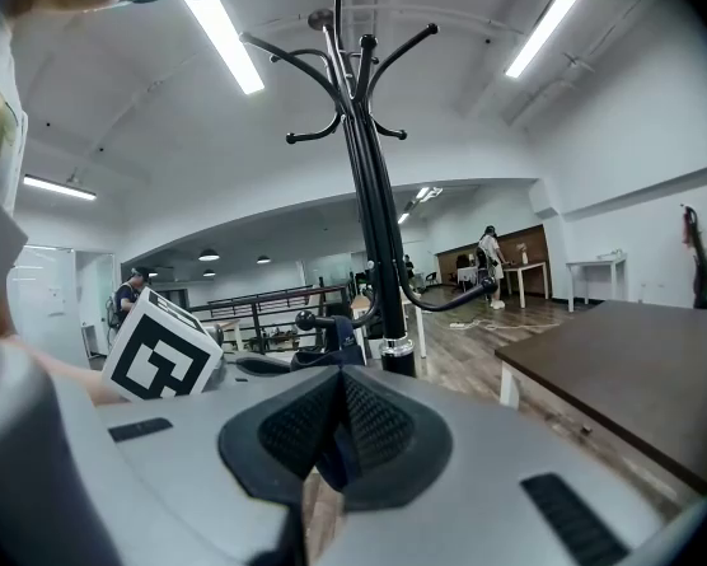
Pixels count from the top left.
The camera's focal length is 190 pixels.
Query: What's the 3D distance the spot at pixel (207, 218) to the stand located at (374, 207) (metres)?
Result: approx. 2.88 meters
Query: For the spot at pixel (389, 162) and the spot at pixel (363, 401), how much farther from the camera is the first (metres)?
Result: approx. 2.04 meters
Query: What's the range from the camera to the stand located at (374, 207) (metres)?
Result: approx. 0.26 meters
